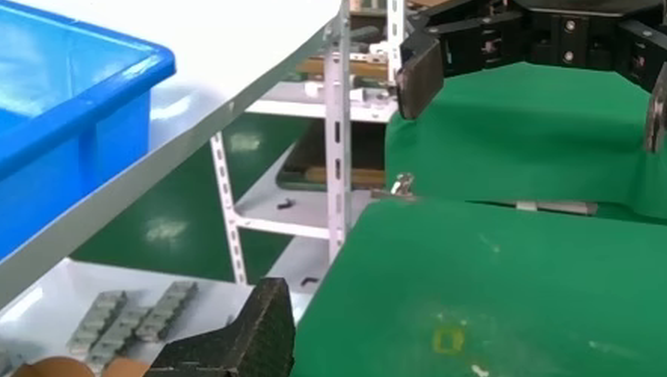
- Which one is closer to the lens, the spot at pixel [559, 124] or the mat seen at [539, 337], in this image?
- The mat seen at [539, 337].
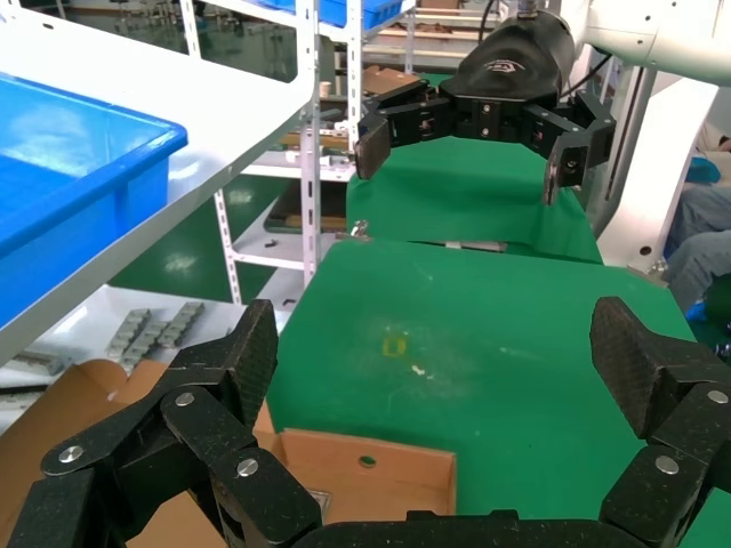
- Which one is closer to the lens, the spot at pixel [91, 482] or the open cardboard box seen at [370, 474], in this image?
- The spot at pixel [91, 482].
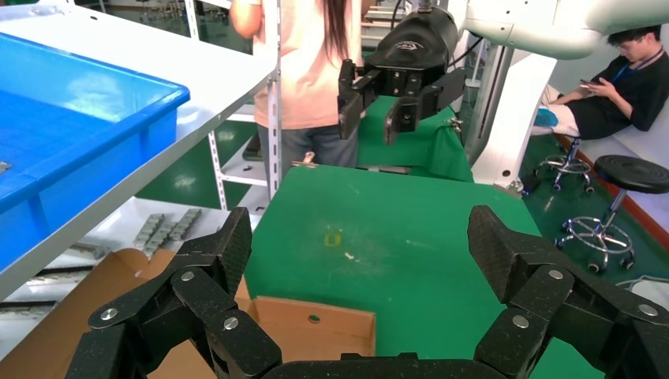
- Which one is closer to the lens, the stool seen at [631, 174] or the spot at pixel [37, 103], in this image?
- The spot at pixel [37, 103].
